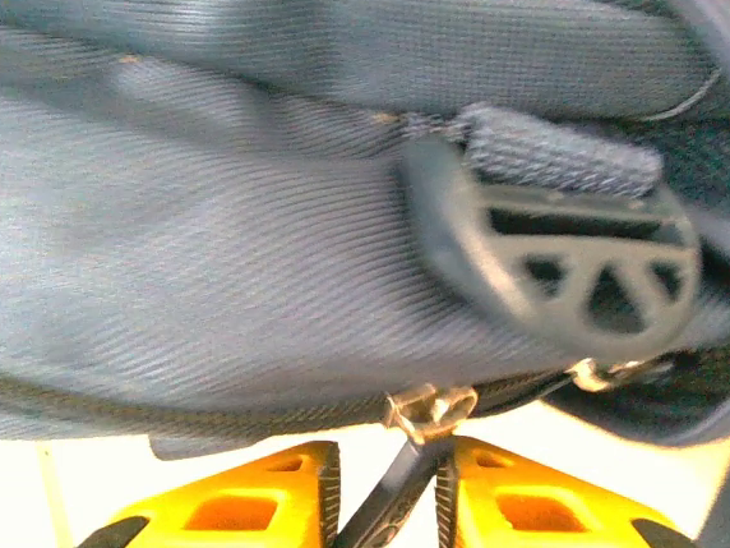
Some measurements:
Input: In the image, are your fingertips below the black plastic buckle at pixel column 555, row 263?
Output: Yes.
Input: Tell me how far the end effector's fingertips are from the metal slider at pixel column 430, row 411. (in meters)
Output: The distance separating the metal slider at pixel column 430, row 411 from the fingertips is 0.027 m.
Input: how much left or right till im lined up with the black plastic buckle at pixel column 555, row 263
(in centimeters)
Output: In the left-right direction, the black plastic buckle at pixel column 555, row 263 is displaced from the claw by 2.1 cm right.
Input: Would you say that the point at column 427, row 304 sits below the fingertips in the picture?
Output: No.
